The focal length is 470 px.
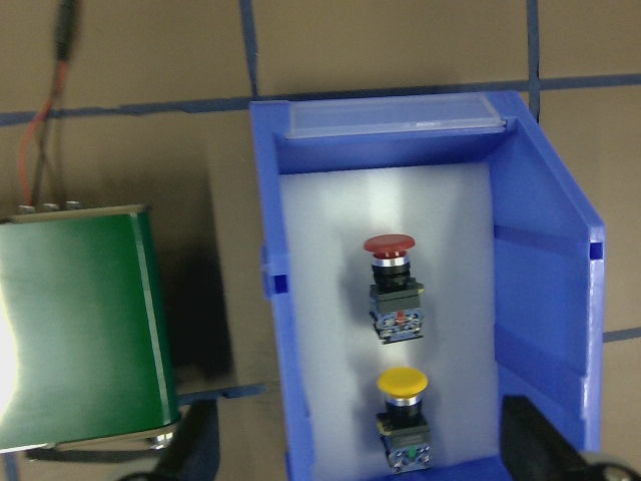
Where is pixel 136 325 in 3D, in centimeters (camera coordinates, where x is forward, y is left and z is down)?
(31.4, 12.5, 5.7)

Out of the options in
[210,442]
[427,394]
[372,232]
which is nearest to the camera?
[210,442]

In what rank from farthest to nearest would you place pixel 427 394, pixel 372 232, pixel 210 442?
pixel 427 394
pixel 372 232
pixel 210 442

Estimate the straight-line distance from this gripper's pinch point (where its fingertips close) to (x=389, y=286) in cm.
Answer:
19.0

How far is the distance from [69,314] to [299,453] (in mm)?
175

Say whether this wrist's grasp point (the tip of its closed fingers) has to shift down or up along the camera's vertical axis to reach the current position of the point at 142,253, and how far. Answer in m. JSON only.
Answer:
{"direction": "up", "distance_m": 0.049}

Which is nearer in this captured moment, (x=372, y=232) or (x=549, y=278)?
(x=549, y=278)

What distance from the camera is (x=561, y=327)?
310 millimetres

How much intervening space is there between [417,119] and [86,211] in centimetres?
23.0

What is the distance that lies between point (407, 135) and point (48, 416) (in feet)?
1.01

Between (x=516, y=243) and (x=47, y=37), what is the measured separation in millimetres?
382

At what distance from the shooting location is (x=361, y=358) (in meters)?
0.38

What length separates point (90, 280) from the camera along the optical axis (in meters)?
0.30

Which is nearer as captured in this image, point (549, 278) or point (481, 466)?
point (549, 278)

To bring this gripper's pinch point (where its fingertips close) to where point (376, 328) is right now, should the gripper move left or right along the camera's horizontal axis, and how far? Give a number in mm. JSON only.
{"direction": "right", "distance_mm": 29}

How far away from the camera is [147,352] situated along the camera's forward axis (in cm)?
31.7

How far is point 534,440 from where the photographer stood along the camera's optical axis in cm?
12.2

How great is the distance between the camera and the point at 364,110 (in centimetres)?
33.0

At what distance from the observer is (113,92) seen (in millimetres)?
356

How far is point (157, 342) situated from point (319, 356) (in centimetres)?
12.5

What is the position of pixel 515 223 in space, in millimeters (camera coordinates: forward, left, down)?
(349, -144, -13)

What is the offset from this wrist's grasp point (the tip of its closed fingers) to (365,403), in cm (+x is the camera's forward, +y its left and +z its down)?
(22.4, -2.3, 7.6)

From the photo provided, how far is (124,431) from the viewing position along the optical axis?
0.32 m

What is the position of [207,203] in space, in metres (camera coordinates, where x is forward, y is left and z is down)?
(0.377, 0.093, -0.030)

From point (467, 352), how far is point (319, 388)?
127mm

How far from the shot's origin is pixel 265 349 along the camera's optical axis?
40.1 cm

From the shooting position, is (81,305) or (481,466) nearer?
(81,305)
